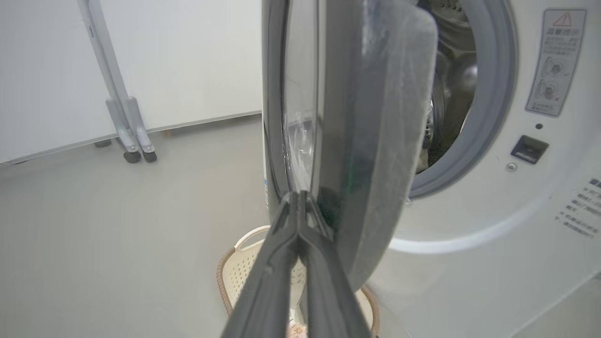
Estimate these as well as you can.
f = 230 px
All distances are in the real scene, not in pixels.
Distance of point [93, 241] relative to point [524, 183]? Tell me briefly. Estimated: 93.2cm.
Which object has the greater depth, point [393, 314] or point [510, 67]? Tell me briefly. That would be point [393, 314].
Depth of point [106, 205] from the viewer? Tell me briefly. Close to 76.8cm.
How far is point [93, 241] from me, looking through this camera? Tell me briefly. 64.2cm.
